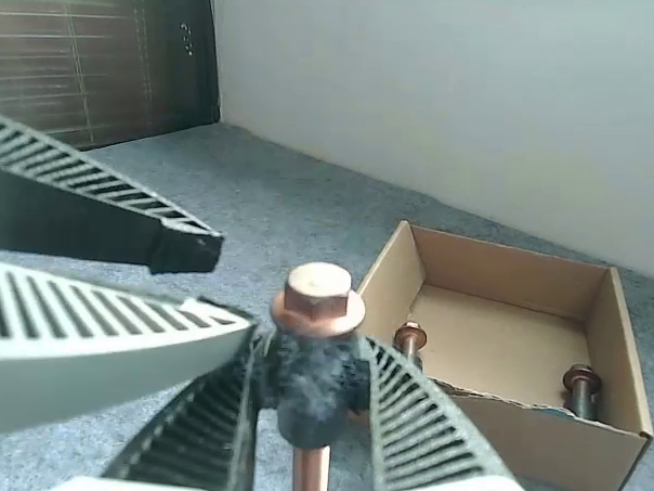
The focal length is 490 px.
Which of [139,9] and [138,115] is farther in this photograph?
[138,115]

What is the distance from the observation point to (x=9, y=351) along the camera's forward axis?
6.7cm

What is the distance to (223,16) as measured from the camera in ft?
2.223

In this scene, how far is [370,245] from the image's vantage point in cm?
46.1

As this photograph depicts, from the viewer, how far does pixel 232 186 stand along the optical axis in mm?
583

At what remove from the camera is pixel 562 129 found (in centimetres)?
42.8

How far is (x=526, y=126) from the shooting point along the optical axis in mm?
448

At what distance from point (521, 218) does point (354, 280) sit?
0.643 feet

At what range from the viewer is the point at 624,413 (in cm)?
23.6

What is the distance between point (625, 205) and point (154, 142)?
60.7cm

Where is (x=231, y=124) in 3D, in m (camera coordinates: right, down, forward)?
(-0.146, -0.185, 0.751)

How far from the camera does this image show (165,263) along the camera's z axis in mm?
119

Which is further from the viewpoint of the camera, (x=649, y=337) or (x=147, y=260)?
(x=649, y=337)

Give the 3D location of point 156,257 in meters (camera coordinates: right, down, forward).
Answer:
(-0.040, 0.003, 0.117)

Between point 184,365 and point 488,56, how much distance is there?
0.447 m

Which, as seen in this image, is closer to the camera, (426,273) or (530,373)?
(530,373)

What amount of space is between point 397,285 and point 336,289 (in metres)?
0.244
